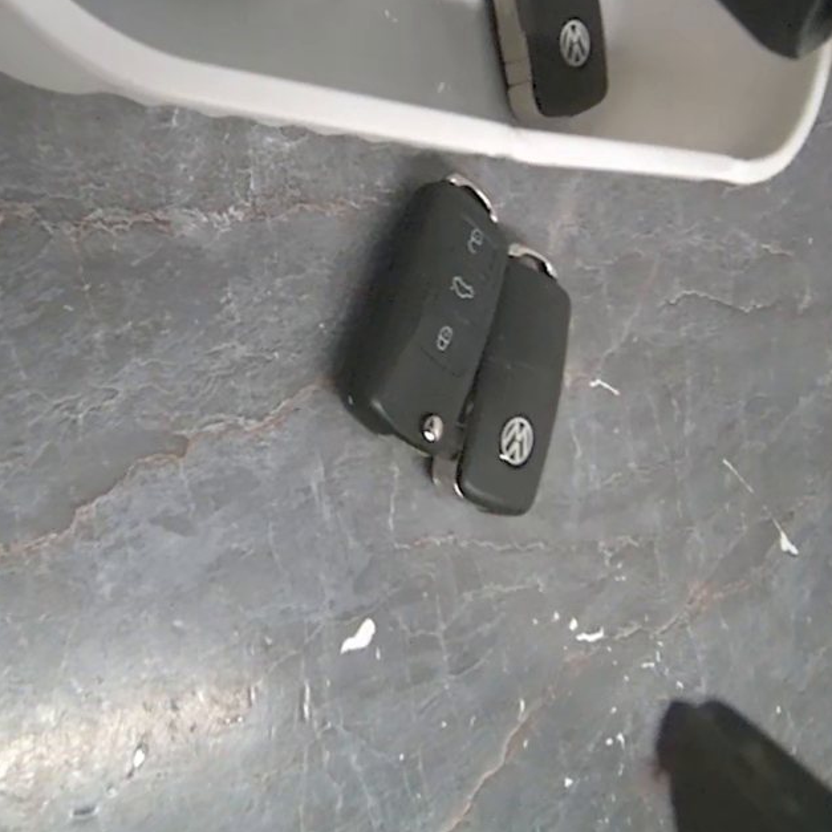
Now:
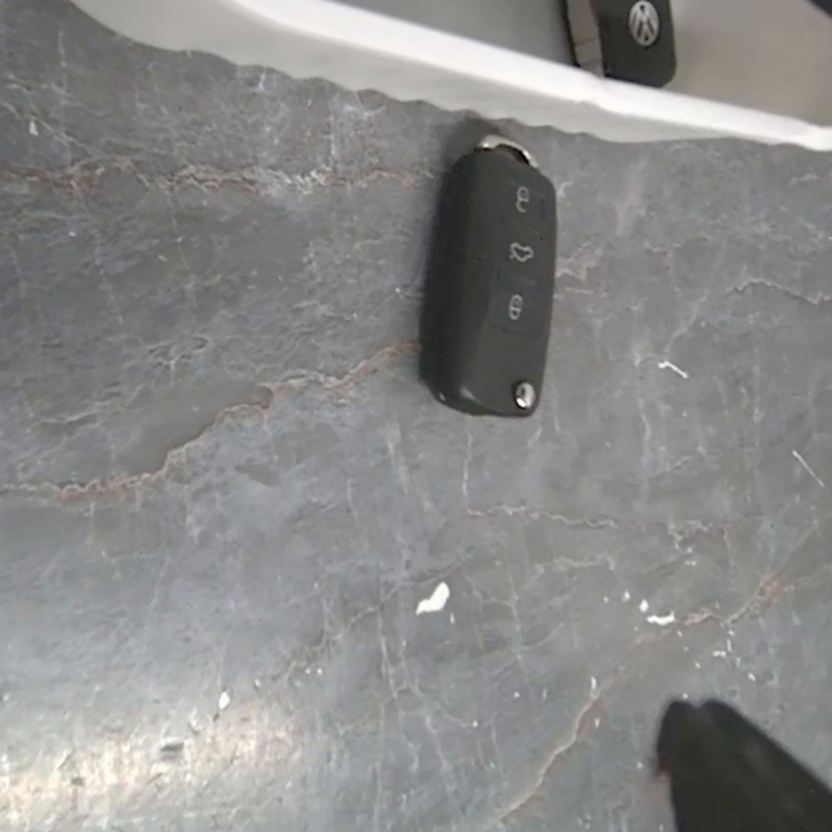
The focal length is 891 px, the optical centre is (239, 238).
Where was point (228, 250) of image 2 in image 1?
[140, 295]
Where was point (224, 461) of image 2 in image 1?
[137, 514]
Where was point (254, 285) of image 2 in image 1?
[167, 331]
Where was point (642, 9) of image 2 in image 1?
[573, 29]
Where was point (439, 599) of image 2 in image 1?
[365, 635]
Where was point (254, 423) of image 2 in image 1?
[168, 473]
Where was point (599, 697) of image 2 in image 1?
[527, 719]
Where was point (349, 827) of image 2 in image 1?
out of view
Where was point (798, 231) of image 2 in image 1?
[731, 241]
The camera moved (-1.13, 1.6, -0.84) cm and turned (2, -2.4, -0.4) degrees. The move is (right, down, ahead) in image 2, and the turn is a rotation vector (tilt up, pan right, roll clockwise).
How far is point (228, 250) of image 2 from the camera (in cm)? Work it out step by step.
Same point in image 1: (140, 295)
Lens distortion: small
Corrected for the turn = (140, 295) rotated by (-2, 2.4, 0.4) degrees = (177, 325)
Disparity in y = 325 − 250 = 75 px
Pixels from centre = 325 − 238 = 87 px
Depth = (focal length × move down − pixels from centre × move ahead) ÷ disparity = (891 × 1.6 − 87 × (-0.84)) ÷ 75 = (1425.6 − (-73.08)) ÷ 75 = 1498.68 ÷ 75 = 20.0 cm
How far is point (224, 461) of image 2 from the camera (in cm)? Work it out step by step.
Same point in image 1: (137, 514)
Lens distortion: small, but non-square pixels can throw off triangulation
Estimated depth ≈ 20.4 cm
